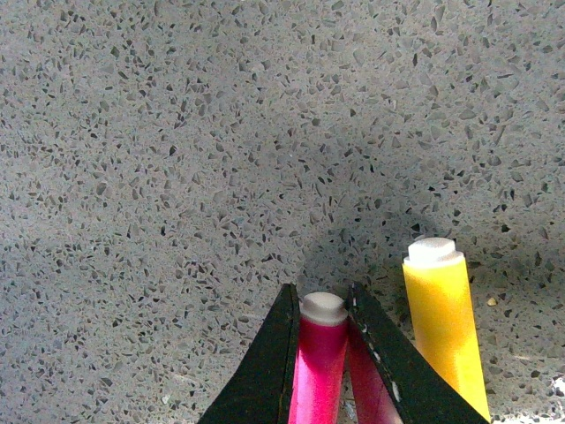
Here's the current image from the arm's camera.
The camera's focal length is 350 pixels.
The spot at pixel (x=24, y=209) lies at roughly 129 millimeters from the camera.
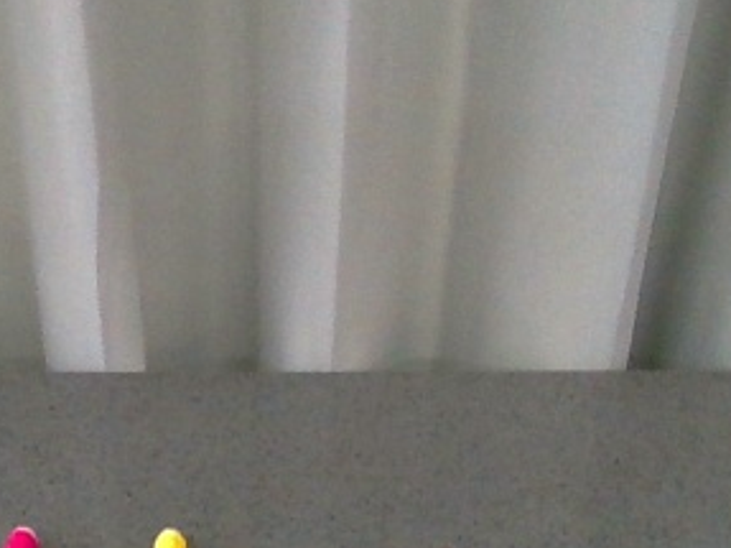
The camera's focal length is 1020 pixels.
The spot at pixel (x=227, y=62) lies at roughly 591 millimeters from the camera.
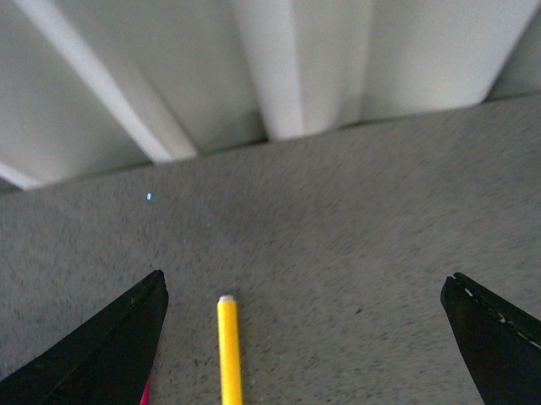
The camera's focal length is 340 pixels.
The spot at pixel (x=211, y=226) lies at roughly 330 millimeters from the camera.
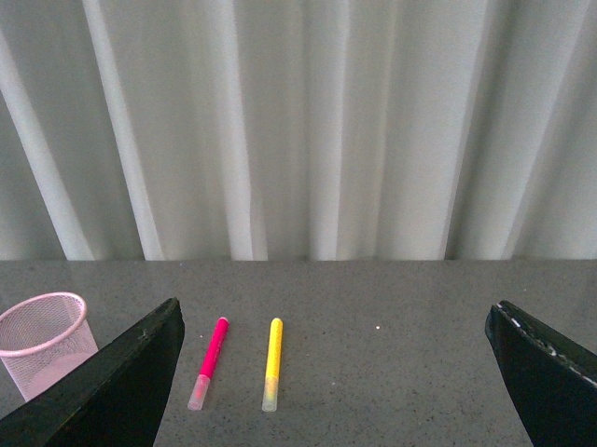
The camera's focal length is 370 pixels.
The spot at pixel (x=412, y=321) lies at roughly 510 millimeters from the camera.
